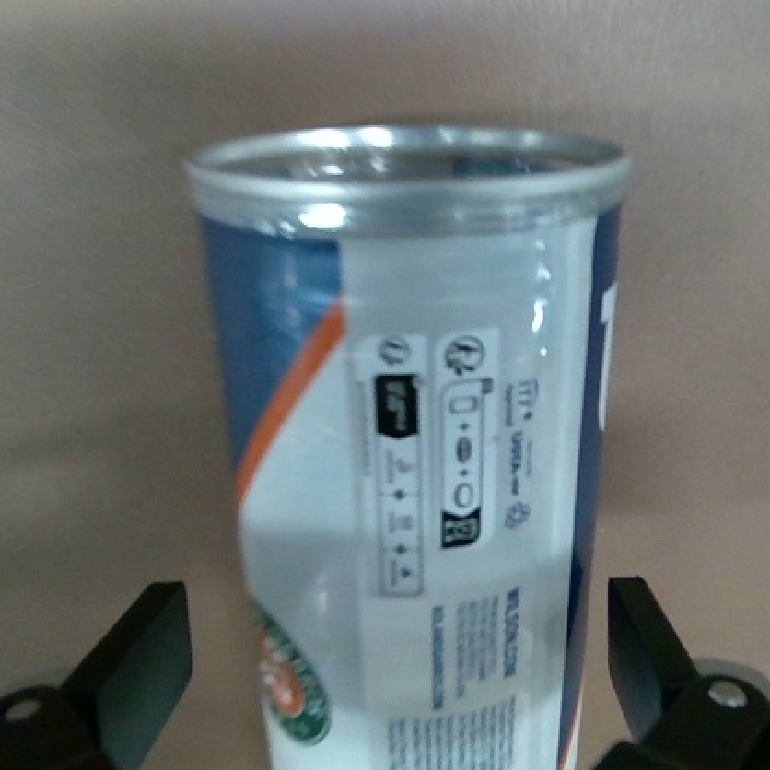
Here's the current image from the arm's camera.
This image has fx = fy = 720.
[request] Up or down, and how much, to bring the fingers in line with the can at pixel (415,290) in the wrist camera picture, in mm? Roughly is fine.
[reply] Up by 72 millimeters.
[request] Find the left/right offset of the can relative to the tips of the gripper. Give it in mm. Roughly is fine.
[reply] Right by 6 millimeters.
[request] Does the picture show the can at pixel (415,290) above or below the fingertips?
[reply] Above.
